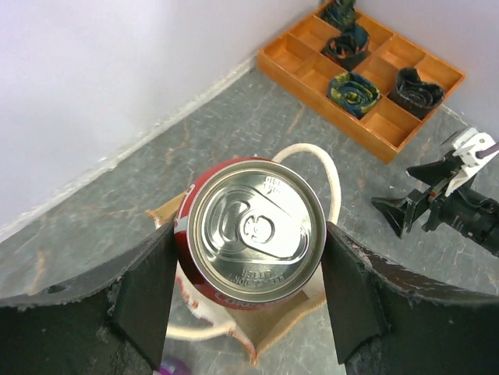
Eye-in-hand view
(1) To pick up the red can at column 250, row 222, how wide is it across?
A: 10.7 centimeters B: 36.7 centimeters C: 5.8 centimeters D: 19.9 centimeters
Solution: C
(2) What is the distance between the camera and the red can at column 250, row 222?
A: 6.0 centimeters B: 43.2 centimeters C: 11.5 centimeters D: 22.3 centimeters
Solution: C
